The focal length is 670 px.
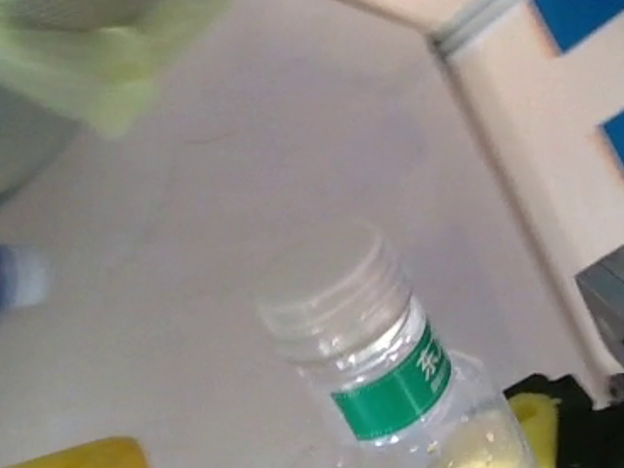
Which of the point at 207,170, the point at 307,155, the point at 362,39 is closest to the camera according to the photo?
the point at 207,170

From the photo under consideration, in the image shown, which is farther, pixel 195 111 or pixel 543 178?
pixel 543 178

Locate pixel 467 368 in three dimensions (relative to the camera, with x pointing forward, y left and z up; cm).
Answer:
(19.3, -4.6, -4.0)

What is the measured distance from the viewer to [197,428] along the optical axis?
40.6 centimetres

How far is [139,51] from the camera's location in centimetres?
24.6

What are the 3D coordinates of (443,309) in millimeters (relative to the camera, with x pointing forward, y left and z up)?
(623, -125, -71)

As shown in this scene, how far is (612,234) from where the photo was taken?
80.4 cm

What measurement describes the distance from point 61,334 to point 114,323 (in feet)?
0.104

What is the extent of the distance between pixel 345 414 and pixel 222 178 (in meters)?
0.370

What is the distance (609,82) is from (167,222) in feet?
2.012

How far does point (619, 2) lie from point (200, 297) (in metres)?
0.665

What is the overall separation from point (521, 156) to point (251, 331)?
0.571 m

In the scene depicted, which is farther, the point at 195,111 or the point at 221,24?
the point at 221,24

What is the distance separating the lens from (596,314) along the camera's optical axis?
0.220 meters

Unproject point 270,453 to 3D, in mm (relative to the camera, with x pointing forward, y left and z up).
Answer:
(428, 25, -138)

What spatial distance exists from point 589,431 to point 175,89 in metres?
0.407

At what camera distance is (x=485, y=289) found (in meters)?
0.693

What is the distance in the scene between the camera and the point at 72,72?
22.8cm

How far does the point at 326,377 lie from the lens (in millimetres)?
163

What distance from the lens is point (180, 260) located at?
1.508 feet

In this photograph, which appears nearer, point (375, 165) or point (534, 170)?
point (375, 165)

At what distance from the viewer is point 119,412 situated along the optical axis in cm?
38.2

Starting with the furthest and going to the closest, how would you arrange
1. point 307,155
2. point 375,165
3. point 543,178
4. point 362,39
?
point 543,178 → point 362,39 → point 375,165 → point 307,155
